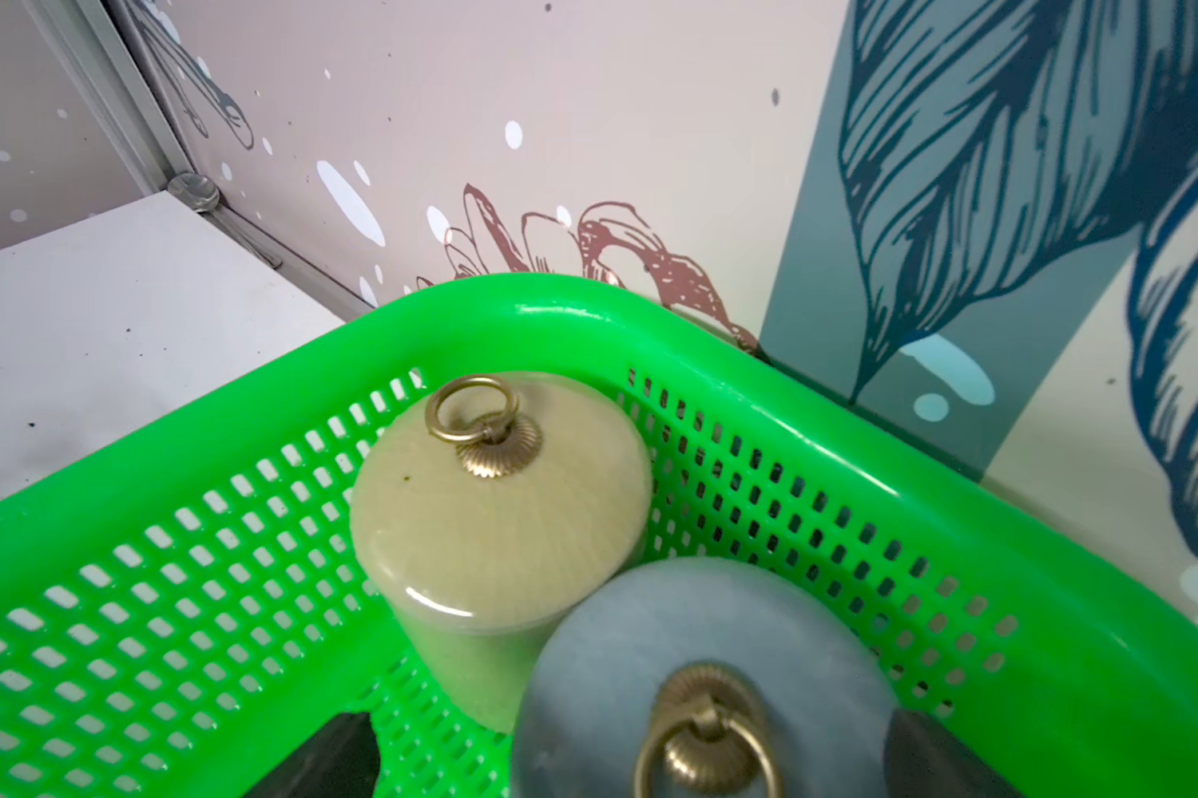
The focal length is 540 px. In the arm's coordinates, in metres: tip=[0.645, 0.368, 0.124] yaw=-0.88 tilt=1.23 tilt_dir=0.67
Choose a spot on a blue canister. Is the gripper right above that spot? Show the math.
Blue canister: at (763, 774)
Where the gripper would land: (626, 755)
Gap right in the image ≈ 0.024 m
Gap up in the image ≈ -0.003 m
Image right, in the arm's axes = (cos(yaw), sin(yaw)) = (cos(-0.88), sin(-0.88)) = (0.637, -0.771)
Image up, in the arm's axes = (-sin(yaw), cos(yaw)) = (0.771, 0.637)
Move = gap right × image right + gap up × image up = 0.024 × (0.637, -0.771) + (-0.003) × (0.771, 0.637) = (0.013, -0.020) m
New position = tip + move = (0.645, 0.368) + (0.013, -0.020) = (0.658, 0.348) m
Distance to move = √(0.013² + (-0.020)²) = 0.024 m
Lined up (within 0.02 m)? 0.024 ≥ 0.02, so no
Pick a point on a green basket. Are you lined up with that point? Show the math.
Green basket: at (114, 645)
Where the gripper would land: (626, 755)
Gap right in the image ≈ -0.139 m
Gap up in the image ≈ 0.032 m
Image right, in the arm's axes = (cos(yaw), sin(yaw)) = (cos(-0.88), sin(-0.88)) = (0.637, -0.771)
Image up, in the arm's axes = (-sin(yaw), cos(yaw)) = (0.771, 0.637)
Move = gap right × image right + gap up × image up = -0.139 × (0.637, -0.771) + 0.032 × (0.771, 0.637) = (-0.064, 0.128) m
New position = tip + move = (0.645, 0.368) + (-0.064, 0.128) = (0.581, 0.496) m
Distance to move = √((-0.064)² + 0.128²) = 0.143 m
Lined up (within 0.02 m)? 0.143 ≥ 0.02, so no
